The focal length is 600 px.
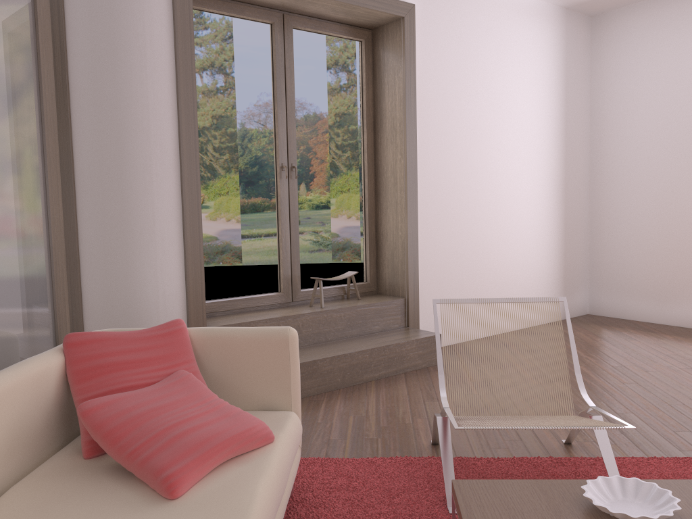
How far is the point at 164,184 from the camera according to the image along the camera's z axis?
12.2 feet

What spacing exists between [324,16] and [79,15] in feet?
6.19

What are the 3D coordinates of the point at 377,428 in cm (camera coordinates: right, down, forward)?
(18, 95, 337)

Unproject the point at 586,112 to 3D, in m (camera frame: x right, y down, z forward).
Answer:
(2.61, -1.59, 6.49)

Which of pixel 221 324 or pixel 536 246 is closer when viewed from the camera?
pixel 221 324

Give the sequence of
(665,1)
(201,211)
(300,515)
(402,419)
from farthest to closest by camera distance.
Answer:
(665,1) > (201,211) > (402,419) > (300,515)

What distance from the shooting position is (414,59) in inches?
193

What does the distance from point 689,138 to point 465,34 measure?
242cm

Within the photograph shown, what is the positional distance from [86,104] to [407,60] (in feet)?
8.15

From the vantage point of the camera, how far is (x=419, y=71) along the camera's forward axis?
16.3 ft

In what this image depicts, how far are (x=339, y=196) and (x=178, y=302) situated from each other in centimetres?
176

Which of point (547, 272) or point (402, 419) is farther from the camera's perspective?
point (547, 272)

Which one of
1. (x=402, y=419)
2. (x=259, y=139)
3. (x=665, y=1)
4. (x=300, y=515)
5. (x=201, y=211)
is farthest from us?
(x=665, y=1)

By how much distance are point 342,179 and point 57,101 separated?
7.28 feet

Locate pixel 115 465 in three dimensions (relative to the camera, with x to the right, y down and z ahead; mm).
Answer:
(-732, 653, 1901)

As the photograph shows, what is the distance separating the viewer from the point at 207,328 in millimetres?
2485

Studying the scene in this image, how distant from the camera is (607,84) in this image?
634cm

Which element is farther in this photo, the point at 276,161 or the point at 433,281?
the point at 433,281

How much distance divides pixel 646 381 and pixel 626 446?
1.28m

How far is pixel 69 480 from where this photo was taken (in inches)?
71.0

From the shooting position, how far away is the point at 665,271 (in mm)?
5995

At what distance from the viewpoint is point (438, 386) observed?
13.6ft

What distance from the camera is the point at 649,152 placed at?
238 inches
